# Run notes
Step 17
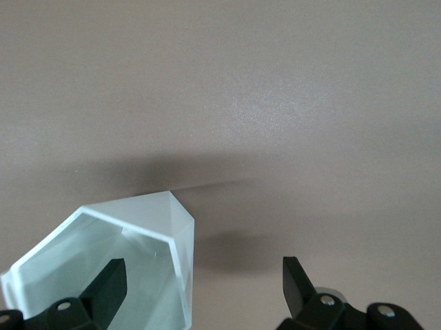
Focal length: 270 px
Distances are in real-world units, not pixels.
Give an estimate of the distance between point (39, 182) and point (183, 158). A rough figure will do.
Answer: It's about 5 inches.
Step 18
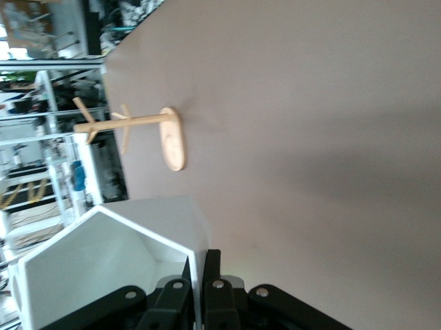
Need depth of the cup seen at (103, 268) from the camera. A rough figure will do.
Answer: 7 inches.
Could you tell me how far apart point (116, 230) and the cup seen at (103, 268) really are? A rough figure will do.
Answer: roughly 1 inch
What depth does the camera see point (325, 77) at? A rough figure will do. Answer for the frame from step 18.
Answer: Depth: 17 inches.
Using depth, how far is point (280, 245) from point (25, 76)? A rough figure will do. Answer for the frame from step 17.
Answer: approx 10 inches
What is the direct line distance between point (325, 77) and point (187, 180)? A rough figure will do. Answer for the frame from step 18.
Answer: About 24 inches.
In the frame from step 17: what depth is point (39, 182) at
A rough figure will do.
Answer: 9 inches or so.
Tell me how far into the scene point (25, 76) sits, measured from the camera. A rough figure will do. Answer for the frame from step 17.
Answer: Point (25, 76) sits about 8 inches away.
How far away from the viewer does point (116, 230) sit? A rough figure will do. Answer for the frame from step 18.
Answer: About 7 inches.
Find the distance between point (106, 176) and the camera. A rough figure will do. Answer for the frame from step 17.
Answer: Its depth is about 9 inches.
